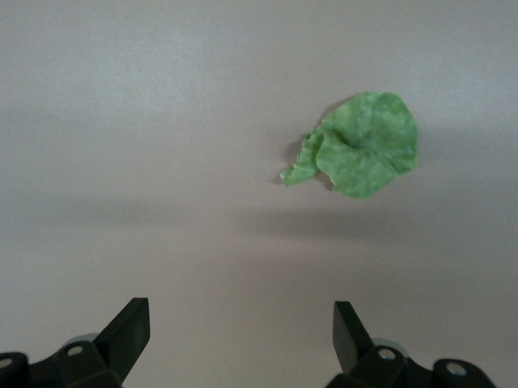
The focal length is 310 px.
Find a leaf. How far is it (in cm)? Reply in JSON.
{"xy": [364, 145], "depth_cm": 33.4}
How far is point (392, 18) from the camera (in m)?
0.302
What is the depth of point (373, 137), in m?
0.332
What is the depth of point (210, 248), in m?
0.373
